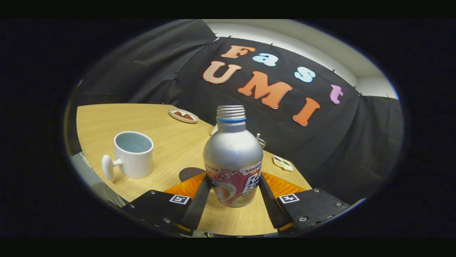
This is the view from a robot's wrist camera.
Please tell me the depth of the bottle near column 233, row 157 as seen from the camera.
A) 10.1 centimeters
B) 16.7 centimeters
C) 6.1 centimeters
A
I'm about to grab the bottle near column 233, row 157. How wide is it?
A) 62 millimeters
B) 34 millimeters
A
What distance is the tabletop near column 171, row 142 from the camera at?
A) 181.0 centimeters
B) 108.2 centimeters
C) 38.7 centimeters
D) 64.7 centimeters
C
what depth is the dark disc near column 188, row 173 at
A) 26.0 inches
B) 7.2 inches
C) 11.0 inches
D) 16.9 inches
C
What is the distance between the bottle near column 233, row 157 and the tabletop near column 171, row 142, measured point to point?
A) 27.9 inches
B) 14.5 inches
B
